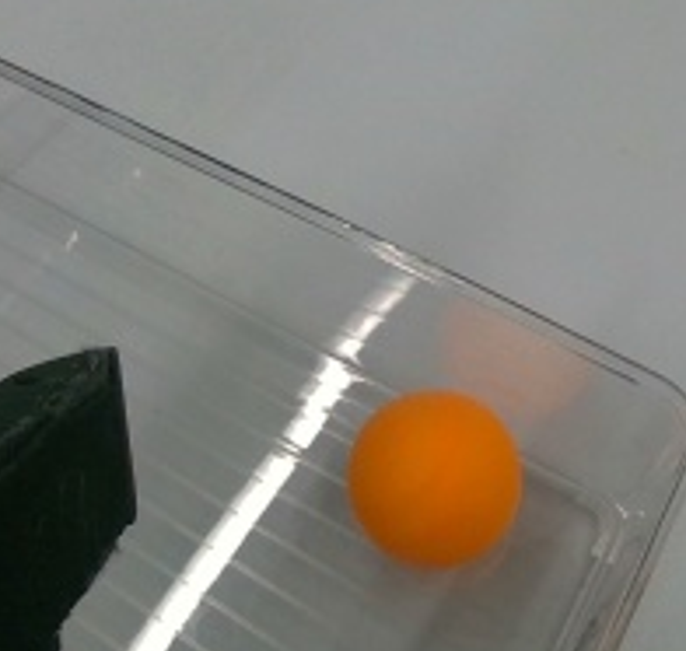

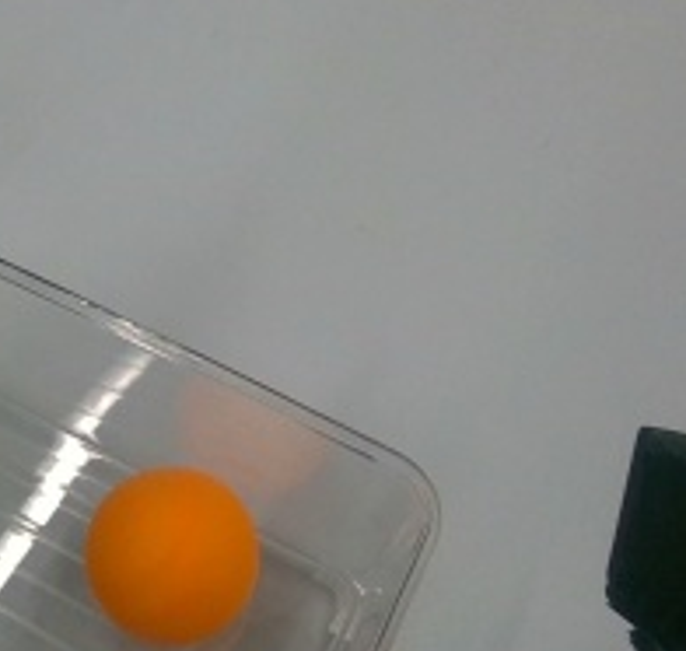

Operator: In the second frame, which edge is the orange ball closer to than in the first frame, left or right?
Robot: left
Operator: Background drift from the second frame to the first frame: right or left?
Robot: right
